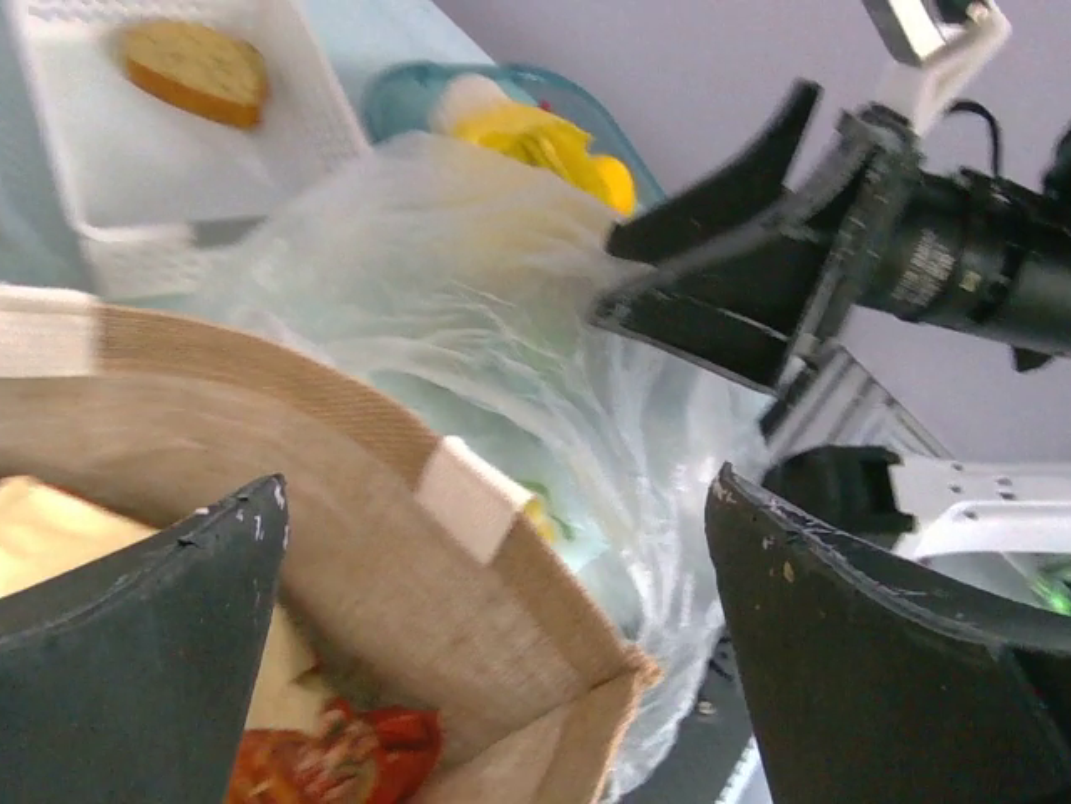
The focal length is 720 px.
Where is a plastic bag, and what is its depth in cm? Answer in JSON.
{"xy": [425, 275], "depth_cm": 37.9}
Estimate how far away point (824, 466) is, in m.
0.484
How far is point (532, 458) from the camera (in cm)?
34.2
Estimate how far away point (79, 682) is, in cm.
7.7
